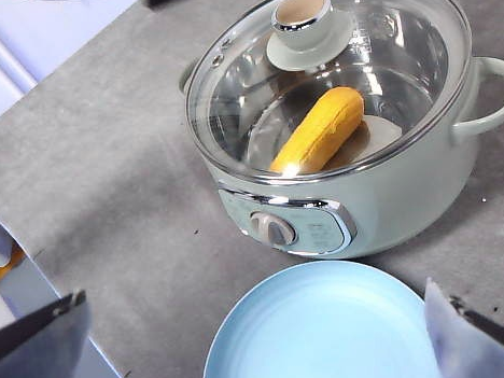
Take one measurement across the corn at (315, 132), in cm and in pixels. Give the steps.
Actual size ≈ 4.3 cm
Edges: (302, 122), (338, 149)
Size in pixels = √((338 − 302)² + (149 − 122)²) = 45 px
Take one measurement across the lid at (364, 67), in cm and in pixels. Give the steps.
Actual size ≈ 24.0 cm
Edges: (186, 112), (470, 41)
Size in pixels = √((470 − 186)² + (112 − 41)²) = 293 px
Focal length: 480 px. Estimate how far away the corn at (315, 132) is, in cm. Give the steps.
Distance = focal length × actual size ÷ size in pixels = 480 × 4.3 ÷ 45 = 45.9 cm
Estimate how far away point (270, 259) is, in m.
0.482
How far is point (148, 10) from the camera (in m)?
0.848
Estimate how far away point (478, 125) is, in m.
0.345
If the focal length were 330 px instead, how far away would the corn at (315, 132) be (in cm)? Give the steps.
Distance = focal length × actual size ÷ size in pixels = 330 × 4.3 ÷ 45 = 31.5 cm
